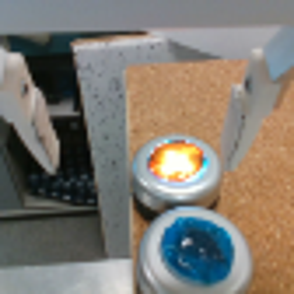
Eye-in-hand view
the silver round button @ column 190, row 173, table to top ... 4.2 centimetres.
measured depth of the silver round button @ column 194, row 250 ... 20.9 centimetres.
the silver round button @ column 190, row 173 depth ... 25.8 centimetres.
